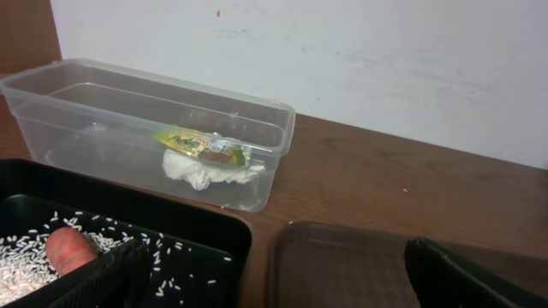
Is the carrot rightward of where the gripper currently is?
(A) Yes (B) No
(B)
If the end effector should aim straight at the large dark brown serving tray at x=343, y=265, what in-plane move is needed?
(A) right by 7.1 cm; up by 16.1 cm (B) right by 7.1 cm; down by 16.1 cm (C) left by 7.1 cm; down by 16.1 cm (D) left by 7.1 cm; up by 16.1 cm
(B)
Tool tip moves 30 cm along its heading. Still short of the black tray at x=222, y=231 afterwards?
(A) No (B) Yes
(A)
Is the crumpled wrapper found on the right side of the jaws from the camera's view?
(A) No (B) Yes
(A)
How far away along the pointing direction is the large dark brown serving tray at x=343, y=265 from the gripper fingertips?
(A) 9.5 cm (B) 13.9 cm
(B)
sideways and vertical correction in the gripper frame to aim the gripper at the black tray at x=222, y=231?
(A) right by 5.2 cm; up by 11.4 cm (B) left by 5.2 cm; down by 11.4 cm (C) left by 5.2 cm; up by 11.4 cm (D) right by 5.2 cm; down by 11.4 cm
(B)
